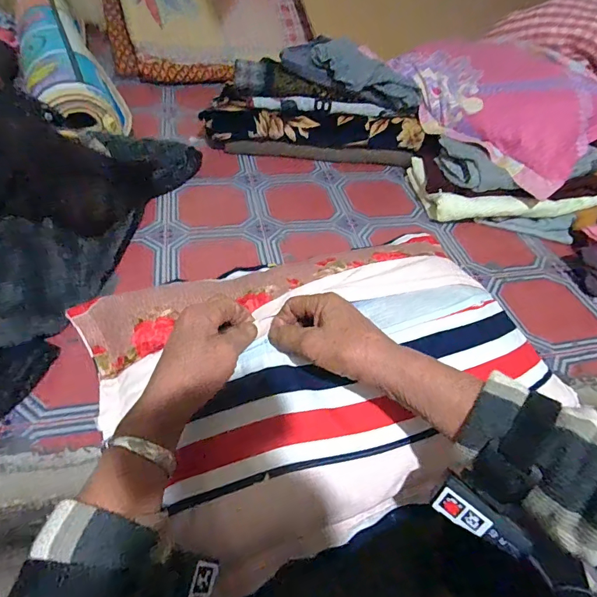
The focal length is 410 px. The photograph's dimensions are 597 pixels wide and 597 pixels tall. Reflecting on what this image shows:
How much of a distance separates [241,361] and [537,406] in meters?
0.246

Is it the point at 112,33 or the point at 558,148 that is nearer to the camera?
the point at 558,148

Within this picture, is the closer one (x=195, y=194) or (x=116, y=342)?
(x=116, y=342)

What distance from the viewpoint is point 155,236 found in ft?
2.259

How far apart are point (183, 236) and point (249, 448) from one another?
447 millimetres

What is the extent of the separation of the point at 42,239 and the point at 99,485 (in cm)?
52.2

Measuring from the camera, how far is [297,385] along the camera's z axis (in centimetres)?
38.8

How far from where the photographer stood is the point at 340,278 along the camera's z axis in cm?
47.0

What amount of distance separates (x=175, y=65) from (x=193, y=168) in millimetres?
465

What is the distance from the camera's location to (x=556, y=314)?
2.103ft

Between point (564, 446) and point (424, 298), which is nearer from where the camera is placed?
point (564, 446)

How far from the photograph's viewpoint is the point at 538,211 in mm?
773

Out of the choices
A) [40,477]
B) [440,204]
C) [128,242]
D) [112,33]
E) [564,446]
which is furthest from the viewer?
[112,33]

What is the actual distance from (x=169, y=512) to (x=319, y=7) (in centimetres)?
168.2

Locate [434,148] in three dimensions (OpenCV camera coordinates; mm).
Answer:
(282, -311, 855)

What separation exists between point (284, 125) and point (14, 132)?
478 mm

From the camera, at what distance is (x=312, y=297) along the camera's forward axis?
374 millimetres

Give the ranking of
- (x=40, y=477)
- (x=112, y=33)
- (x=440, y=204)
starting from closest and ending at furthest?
(x=40, y=477)
(x=440, y=204)
(x=112, y=33)

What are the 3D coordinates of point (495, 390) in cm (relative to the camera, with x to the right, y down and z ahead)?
(14.0, 6.5, 29.2)

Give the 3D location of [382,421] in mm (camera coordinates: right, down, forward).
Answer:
(76, 112, 374)

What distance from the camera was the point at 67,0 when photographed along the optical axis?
4.188 feet

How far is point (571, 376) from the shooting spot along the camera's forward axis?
1.824 ft

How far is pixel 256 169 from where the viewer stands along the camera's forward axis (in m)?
0.895
